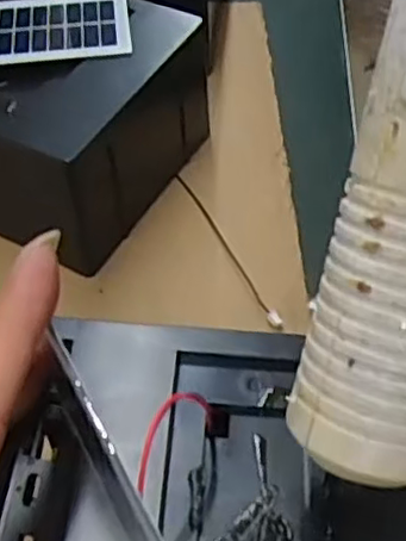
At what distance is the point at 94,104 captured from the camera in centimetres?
32.6

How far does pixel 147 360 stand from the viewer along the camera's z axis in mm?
246

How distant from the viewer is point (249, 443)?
0.238 meters

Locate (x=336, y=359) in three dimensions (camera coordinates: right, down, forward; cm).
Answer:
(3.1, 2.1, 17.9)

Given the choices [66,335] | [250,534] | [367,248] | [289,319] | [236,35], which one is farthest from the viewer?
[236,35]

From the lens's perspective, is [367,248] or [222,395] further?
[222,395]

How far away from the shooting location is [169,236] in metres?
0.374

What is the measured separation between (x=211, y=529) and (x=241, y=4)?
385mm

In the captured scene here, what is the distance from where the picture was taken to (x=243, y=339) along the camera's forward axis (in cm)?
25.2

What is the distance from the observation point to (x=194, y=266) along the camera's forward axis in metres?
0.362

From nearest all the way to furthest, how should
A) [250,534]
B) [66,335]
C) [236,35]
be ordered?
[250,534]
[66,335]
[236,35]

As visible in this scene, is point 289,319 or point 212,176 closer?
point 289,319

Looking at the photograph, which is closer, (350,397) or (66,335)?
(350,397)

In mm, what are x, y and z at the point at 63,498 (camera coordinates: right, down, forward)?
(-40, 65, 219)

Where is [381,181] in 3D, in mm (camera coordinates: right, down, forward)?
(40, -20, 168)

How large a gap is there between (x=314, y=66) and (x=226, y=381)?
0.298 m

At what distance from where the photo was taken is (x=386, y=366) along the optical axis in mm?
172

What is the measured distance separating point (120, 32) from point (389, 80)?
0.708 ft

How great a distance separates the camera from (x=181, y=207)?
1.266ft

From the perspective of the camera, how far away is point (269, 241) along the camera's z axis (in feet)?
1.229

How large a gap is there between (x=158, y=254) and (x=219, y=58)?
0.167m

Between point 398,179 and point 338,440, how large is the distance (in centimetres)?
6.2

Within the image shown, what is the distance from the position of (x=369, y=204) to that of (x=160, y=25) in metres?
0.226
